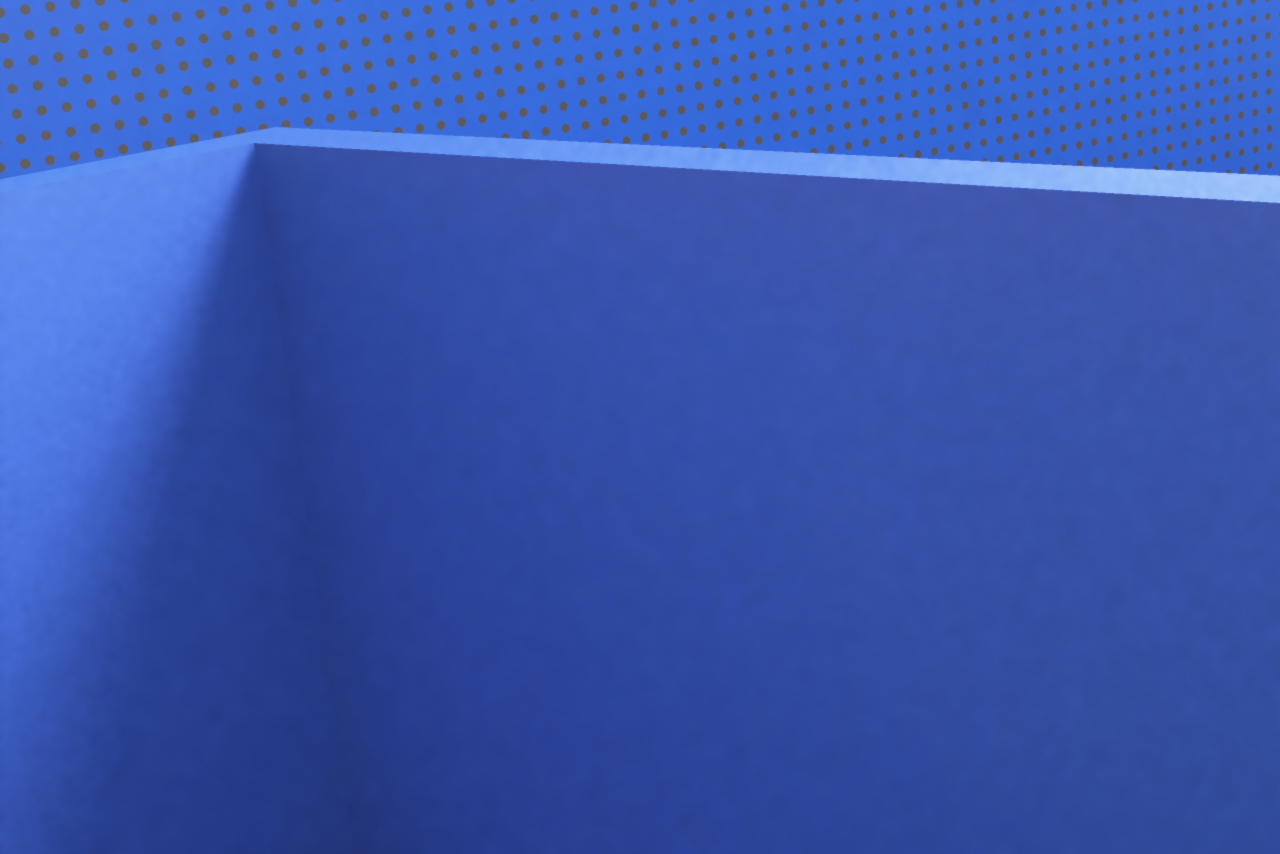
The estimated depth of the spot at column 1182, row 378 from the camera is one hundred eighty-nine millimetres.
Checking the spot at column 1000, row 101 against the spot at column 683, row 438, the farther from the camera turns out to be the spot at column 1000, row 101.
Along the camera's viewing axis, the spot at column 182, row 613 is two hundred eighty-six millimetres out.
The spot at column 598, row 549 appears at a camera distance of two hundred fifty-four millimetres.
